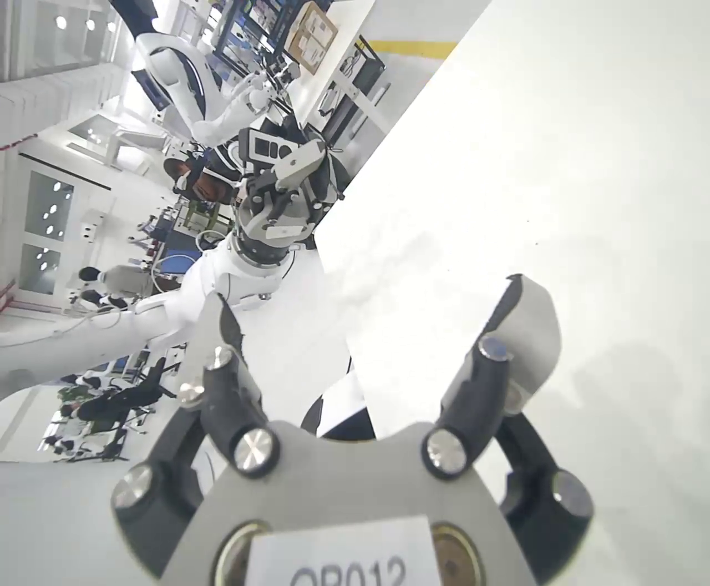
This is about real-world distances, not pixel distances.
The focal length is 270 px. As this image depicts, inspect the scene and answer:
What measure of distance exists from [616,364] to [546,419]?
65 millimetres

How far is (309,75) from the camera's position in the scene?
52.39 inches

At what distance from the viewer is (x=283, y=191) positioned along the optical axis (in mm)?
229

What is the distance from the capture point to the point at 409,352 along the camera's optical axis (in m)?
0.308

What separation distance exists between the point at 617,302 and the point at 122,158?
594.8cm

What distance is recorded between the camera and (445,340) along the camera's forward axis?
0.916ft

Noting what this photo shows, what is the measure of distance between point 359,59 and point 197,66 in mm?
1606

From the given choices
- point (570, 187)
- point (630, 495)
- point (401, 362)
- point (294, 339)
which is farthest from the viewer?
point (294, 339)

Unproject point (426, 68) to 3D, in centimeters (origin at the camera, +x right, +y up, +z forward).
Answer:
(40.0, 126.1, 148.5)

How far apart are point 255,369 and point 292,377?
23.66 inches

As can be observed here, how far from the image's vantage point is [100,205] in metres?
4.026

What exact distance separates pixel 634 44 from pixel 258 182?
1.233ft

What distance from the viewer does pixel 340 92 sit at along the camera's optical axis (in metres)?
2.389

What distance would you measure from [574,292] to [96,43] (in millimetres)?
7063

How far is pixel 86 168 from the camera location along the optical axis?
154.20 inches

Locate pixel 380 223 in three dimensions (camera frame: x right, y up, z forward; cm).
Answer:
(3.8, 9.6, 42.0)

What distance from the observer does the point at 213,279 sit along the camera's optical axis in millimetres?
346

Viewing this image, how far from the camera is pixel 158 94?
1193 millimetres

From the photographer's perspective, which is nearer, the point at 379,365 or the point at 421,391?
the point at 421,391

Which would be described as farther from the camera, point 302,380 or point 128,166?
point 128,166

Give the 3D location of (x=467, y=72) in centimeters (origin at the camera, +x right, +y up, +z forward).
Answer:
(16.6, 32.0, 38.4)

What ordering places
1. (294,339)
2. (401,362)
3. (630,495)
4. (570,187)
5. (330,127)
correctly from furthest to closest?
(330,127)
(294,339)
(401,362)
(570,187)
(630,495)

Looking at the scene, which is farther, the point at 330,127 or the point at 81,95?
the point at 81,95
